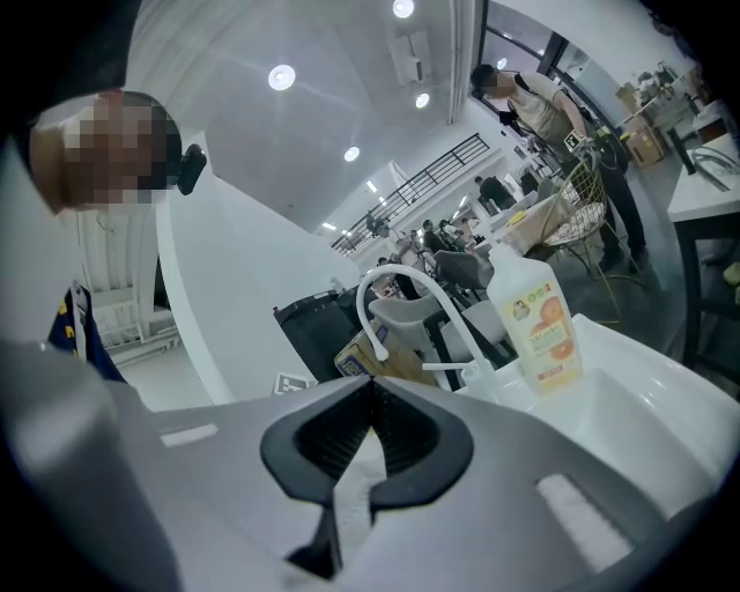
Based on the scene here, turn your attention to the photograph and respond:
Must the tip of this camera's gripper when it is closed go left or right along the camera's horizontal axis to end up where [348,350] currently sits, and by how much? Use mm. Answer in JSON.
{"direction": "left", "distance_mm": 102}

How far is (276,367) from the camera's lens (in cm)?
43.9

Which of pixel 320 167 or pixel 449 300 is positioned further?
pixel 320 167

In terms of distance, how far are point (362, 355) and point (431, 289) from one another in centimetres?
57.1

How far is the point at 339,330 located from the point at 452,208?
17.794 ft

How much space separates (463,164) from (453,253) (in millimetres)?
5247

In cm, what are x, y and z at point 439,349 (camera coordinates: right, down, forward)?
(23.6, 20.5, 58.1)

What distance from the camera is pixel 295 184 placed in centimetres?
409.2

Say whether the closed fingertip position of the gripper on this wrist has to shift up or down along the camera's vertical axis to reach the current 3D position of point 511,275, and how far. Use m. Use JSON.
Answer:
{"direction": "up", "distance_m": 0.076}

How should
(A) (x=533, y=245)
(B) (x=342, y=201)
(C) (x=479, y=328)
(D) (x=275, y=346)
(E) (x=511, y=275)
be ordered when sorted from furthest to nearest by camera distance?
(B) (x=342, y=201)
(A) (x=533, y=245)
(C) (x=479, y=328)
(D) (x=275, y=346)
(E) (x=511, y=275)

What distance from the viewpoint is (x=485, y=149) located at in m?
3.800

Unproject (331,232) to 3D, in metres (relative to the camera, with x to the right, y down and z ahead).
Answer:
(-1.515, -2.118, 5.968)

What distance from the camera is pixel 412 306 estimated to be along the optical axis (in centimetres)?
97.4

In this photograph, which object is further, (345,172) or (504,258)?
(345,172)

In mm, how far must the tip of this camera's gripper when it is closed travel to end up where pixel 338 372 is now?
807

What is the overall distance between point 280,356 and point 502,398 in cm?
55.7

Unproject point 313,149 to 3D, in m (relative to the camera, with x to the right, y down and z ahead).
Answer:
(-1.484, -3.543, 3.502)

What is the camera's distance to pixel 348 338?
1070 mm

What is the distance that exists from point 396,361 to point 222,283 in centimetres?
85.6

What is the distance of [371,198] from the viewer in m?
5.514

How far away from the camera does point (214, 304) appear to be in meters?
0.370

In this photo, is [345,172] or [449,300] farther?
[345,172]

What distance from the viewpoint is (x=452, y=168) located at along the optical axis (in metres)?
4.387

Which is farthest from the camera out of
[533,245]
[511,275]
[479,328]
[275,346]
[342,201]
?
[342,201]

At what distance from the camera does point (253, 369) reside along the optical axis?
378mm

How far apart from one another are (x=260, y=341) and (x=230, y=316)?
0.110 metres

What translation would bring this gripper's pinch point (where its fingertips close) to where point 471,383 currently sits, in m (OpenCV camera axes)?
(0.174, 0.104, 0.150)
